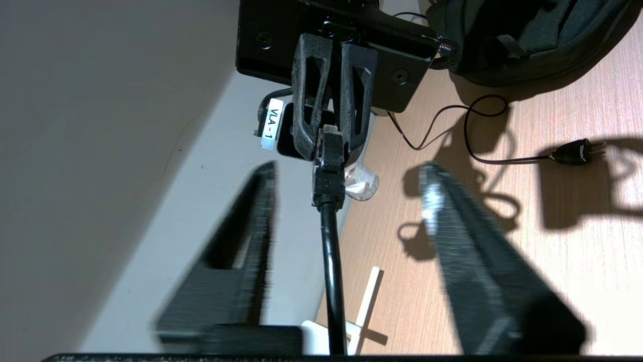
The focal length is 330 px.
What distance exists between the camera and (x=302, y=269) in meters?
0.64

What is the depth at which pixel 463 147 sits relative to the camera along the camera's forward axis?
1.816 ft

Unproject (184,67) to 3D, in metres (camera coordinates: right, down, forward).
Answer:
(-0.244, -0.214, 0.586)

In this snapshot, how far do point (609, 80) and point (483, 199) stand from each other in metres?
0.22

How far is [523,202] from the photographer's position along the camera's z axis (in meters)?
0.43

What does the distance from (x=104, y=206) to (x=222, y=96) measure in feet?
0.91

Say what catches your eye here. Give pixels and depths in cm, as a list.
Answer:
- moulded boot [329,176]: 11.8 cm

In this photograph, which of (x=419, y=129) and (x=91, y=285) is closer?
(x=91, y=285)

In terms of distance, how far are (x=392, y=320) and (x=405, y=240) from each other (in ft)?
0.43

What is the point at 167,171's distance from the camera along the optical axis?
1.774 ft

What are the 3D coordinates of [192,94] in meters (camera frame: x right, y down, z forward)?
(-0.230, -0.165, 0.585)

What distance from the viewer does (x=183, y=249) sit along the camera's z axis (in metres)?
0.53

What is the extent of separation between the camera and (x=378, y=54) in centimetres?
17.9

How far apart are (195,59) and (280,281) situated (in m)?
0.44

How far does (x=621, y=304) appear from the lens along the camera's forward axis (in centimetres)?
30.9

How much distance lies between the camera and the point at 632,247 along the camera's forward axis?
1.057 ft

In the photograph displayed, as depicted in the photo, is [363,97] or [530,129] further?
[530,129]

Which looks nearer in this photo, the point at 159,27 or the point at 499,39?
the point at 499,39
